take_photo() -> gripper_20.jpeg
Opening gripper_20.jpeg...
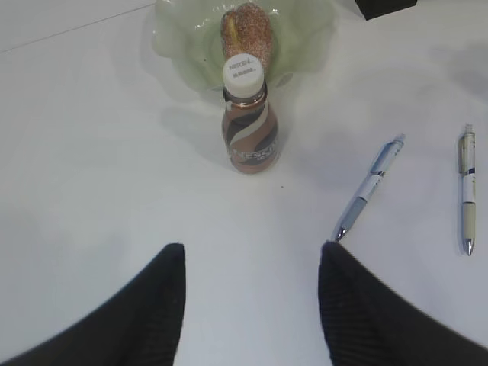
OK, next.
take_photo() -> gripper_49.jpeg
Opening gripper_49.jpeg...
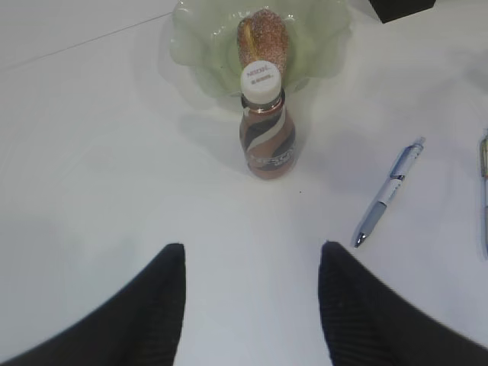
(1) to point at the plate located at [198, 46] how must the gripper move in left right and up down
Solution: left 6.5 centimetres / up 4.8 centimetres
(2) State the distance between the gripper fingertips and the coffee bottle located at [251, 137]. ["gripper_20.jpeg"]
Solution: 23.8 centimetres
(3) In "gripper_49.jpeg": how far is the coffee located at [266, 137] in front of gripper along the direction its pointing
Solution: 23.2 centimetres
